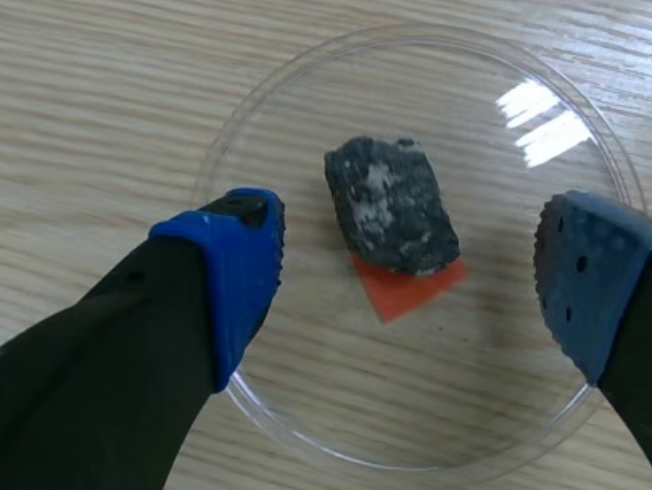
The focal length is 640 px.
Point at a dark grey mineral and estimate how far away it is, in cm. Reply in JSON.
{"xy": [387, 203], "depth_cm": 11.9}
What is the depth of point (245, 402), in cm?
13.5
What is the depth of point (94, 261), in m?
0.138
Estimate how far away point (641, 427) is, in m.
0.100
